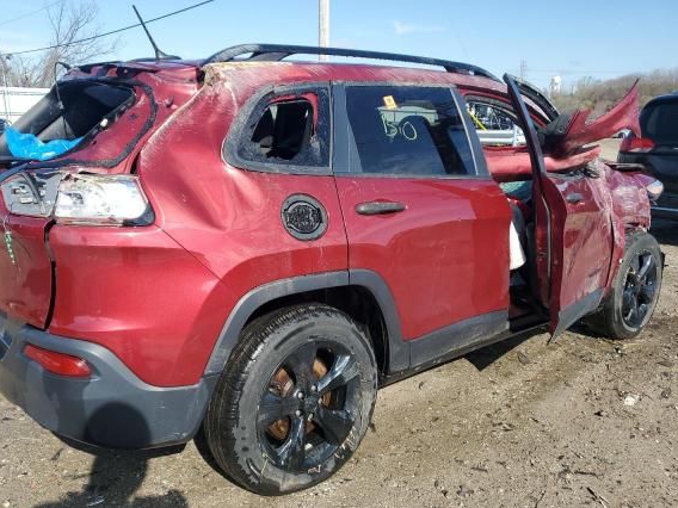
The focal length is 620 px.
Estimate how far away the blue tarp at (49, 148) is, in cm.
270.9
